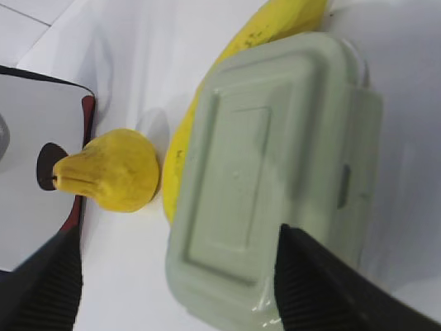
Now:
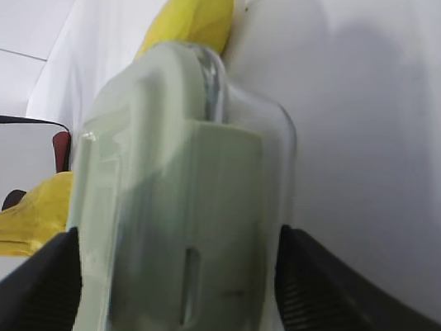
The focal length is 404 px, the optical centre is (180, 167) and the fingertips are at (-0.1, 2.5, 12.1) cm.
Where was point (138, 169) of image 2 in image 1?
[302, 115]
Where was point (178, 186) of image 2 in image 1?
[339, 127]
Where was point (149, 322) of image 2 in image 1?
[311, 210]
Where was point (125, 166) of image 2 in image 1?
[278, 113]
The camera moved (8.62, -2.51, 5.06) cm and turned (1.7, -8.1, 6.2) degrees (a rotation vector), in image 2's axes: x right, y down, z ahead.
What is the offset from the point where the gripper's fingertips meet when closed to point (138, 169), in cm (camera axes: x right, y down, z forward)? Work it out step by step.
Match in image 1: (302, 115)
Lens distortion: small
Without the rotation = (302, 115) rotated by (-1.7, 8.1, -6.2) degrees = (361, 108)
Disparity in x = 361 - 138 = 223 px
Pixels from centre = 361 - 180 = 181 px
Depth = (focal length * move right - pixels from centre * move ahead) / disparity = (404 * 8.62 - 181 * 5.06) / 223 = (3482.48 - 915.86) / 223 = 2566.62 / 223 = 11.5 cm
Right of the camera = (x - centre x) * depth / focal length = (138 - 180) * 11.5 / 404 = -1.2 cm
Down from the camera = (y - centre y) * depth / focal length = (169 - 167) * 11.5 / 404 = 0.1 cm
From the fingertips = (right, down, depth) - fingertips = (-1.2, 0.1, 11.5) - (-0.1, 2.5, 12.1) = (-1.1, -2.4, -0.6) cm
Between the fingers? no
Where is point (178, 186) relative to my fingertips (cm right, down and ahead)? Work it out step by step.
Match in image 1: (339, 127)
Lens distortion: small
Without the rotation = (339, 127) rotated by (-1.7, 8.1, -6.2) degrees = (403, 115)
Disparity in x = 403 - 178 = 225 px
Pixels from centre = 403 - 180 = 223 px
Depth = (focal length * move right - pixels from centre * move ahead) / disparity = (404 * 8.62 - 223 * 5.06) / 225 = (3482.48 - 1128.38) / 225 = 2354.1 / 225 = 10.5 cm
Right of the camera = (x - centre x) * depth / focal length = (178 - 180) * 10.5 / 404 = -0.1 cm
Down from the camera = (y - centre y) * depth / focal length = (186 - 167) * 10.5 / 404 = 0.5 cm
From the fingertips = (right, down, depth) - fingertips = (-0.1, 0.5, 10.5) - (-0.1, 2.5, 12.1) = (0.0, -2.0, -1.6) cm
Between the fingers? no
